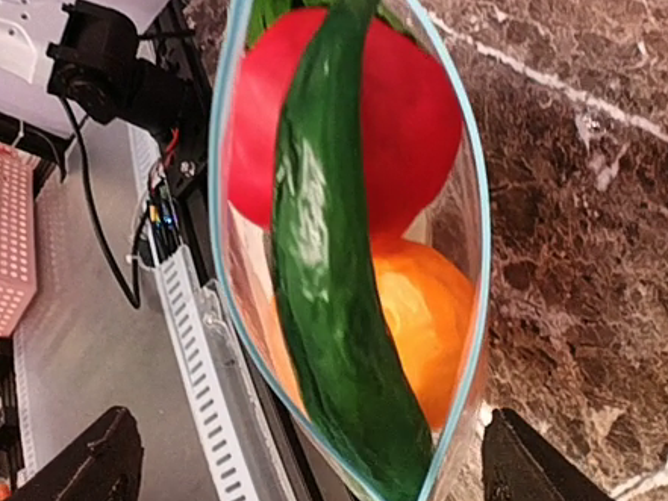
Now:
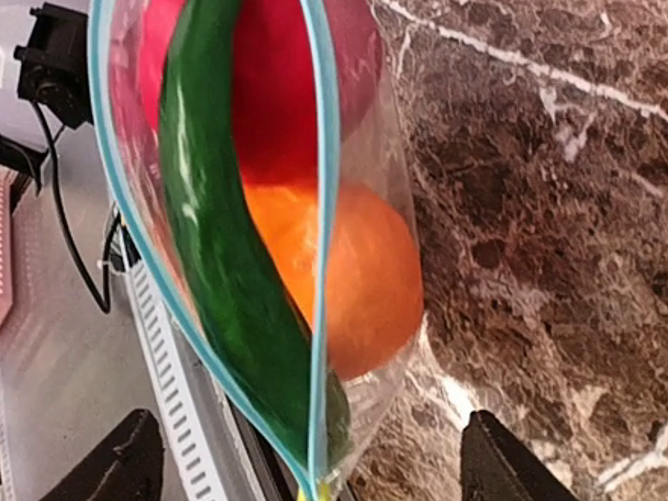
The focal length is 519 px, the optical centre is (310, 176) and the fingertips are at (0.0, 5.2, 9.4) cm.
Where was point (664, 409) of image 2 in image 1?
out of view
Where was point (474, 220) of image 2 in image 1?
[507, 241]
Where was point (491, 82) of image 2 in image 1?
[528, 104]
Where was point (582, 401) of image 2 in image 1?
[600, 420]
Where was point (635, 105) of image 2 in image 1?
[667, 138]
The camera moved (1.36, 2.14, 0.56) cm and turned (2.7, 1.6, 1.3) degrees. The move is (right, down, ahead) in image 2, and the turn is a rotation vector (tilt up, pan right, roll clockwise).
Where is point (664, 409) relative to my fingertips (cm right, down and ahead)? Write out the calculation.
Same point in image 1: out of view, so can't triangulate
Estimated depth ≈ 15.9 cm
Right of the camera ≈ 14.1 cm
Down from the camera ≈ 9.3 cm
Offset = (right, down, depth) − fingertips = (14.1, 9.3, 15.9) − (0.0, 5.2, 9.4) = (14.1, 4.1, 6.5) cm
Between the fingers? no
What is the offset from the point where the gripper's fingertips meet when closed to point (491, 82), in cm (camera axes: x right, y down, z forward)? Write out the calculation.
Same point in image 1: (528, 104)
Lens distortion: large, but it mostly cancels out here
Corrected for the turn = (528, 104) rotated by (-2.7, -1.6, -1.3) degrees = (509, 125)
Disparity in y = 125 − 82 = 43 px
Pixels from centre = 125 − 176 = -51 px
Depth = (focal length × move down − pixels from centre × move ahead) / disparity = (519 × 2.14 − (-51) × 0.56) / 43 = (1110.66 − (-28.56)) / 43 = 1139.22 / 43 = 26.5 cm
Right of the camera ≈ 9.8 cm
Down from the camera ≈ -5.1 cm
Offset = (right, down, depth) − fingertips = (9.8, -5.1, 26.5) − (0.0, 5.2, 9.4) = (9.8, -10.3, 17.1) cm
Between the fingers? no
